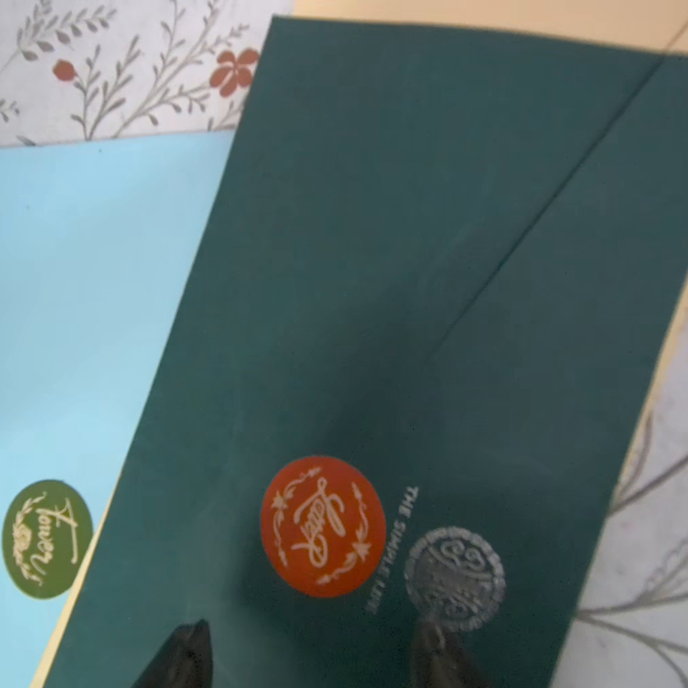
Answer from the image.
If the image were flipped so that left becomes right, which side of the green seal at pixel 46,538 would the orange seal at pixel 322,526 be on, right or left?
A: right B: left
=> B
Claim one: the silver stamp at pixel 454,578 sits left of the orange seal at pixel 322,526. Claim two: the silver stamp at pixel 454,578 sits right of the orange seal at pixel 322,526. Which claim is true, the second claim or the first claim?
A: the second claim B: the first claim
=> A
After turning this image 90 degrees to the right, is the green seal at pixel 46,538 in the bottom or top half?
A: top B: bottom
=> A
Taking min over x of the image's centre point and the silver stamp at pixel 454,578, which would be picked, the centre or the object?
A: the object B: the centre
=> B
